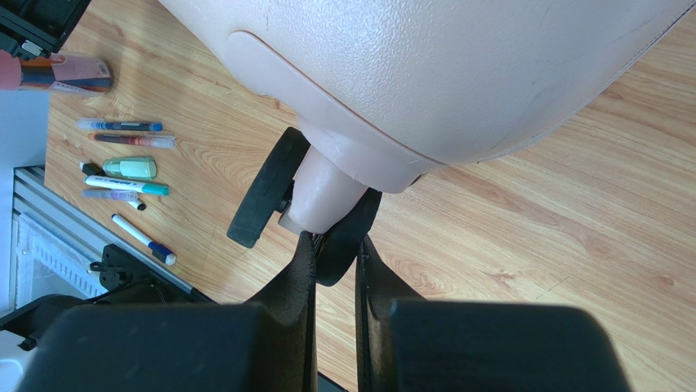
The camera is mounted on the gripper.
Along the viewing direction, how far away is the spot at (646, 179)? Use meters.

About 0.249 m.

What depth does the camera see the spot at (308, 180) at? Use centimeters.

About 12.2 cm.

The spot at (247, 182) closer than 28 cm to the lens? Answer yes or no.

No.

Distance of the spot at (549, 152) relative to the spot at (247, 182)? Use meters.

About 0.285 m.

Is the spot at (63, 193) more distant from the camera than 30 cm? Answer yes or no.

Yes.

